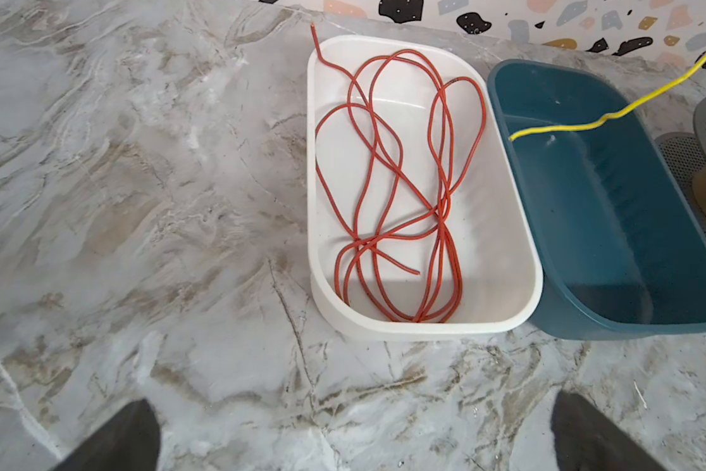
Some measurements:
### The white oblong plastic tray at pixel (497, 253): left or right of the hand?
Right

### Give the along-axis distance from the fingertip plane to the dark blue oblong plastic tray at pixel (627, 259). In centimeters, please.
26.0 cm

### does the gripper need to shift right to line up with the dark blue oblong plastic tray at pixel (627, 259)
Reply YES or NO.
YES

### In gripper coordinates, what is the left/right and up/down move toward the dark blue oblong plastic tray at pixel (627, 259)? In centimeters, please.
25.7 cm right and 14.9 cm down

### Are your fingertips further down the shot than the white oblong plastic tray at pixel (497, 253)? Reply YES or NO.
YES

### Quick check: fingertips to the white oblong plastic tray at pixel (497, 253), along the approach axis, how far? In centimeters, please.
21.4 cm

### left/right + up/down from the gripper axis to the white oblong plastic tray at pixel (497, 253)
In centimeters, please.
11.5 cm right and 10.9 cm down

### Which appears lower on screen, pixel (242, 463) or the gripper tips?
Pixel (242, 463)

